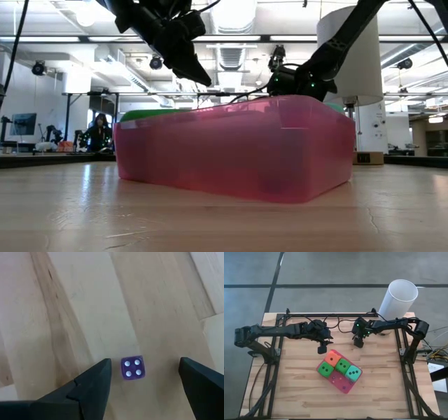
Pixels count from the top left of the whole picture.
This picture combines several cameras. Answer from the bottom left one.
side shift to align with the tiny purple die seen at [133, 368]:
1 centimetre to the left.
estimated depth of the tiny purple die seen at [133, 368]:
10 centimetres.
